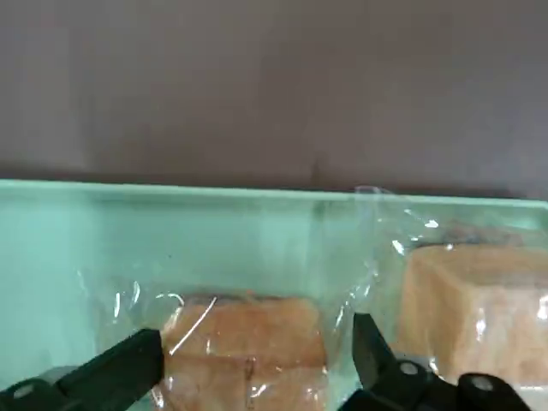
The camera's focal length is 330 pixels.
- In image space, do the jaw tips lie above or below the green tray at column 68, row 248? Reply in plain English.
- In the image, the jaw tips are below the green tray at column 68, row 248.
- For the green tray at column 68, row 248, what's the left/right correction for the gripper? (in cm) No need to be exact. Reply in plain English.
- Roughly 9 cm left for the green tray at column 68, row 248.
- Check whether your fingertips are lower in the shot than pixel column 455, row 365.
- No.
